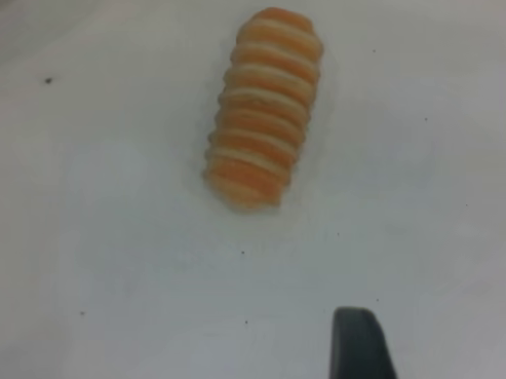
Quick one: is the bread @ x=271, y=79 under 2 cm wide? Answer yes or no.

No

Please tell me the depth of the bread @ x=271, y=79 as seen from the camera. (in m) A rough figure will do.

About 0.41 m.

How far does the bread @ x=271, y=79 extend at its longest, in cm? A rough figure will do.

My estimate is 14 cm.

